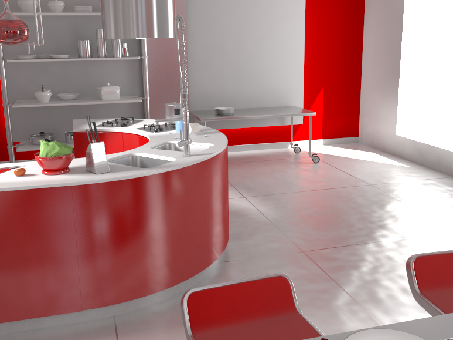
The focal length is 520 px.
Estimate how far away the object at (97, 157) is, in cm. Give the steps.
Endpoints: (97, 141), (97, 174)
True size ≈ 19.3 cm
Size in pixels = 174 − 141 = 33 px
Depth = focal length × true size ÷ size in pixels = 520 × 19.3 ÷ 33 = 304.1 cm
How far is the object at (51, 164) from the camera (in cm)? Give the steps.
Endpoints: (34, 157), (73, 157)
True size ≈ 23.2 cm
Size in pixels = 73 − 34 = 39 px
Depth = focal length × true size ÷ size in pixels = 520 × 23.2 ÷ 39 = 309.3 cm
